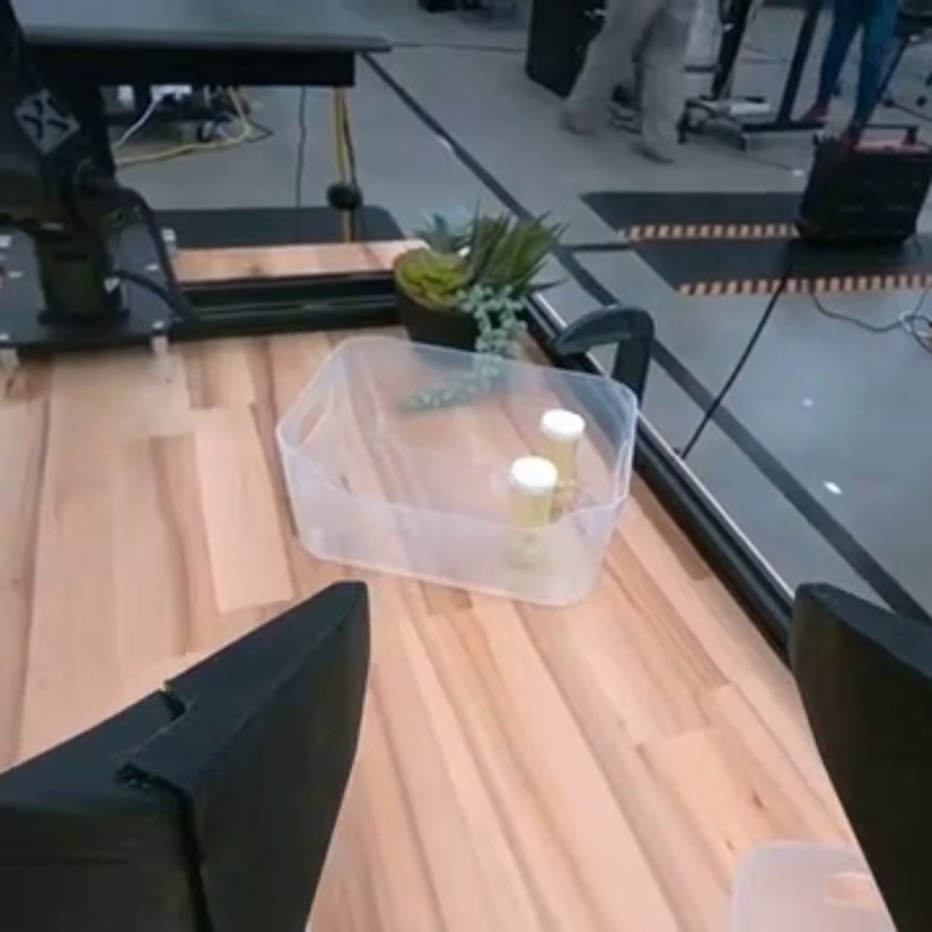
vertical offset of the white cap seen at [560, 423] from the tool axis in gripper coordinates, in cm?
10.3 down
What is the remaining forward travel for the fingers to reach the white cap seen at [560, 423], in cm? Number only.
40.8
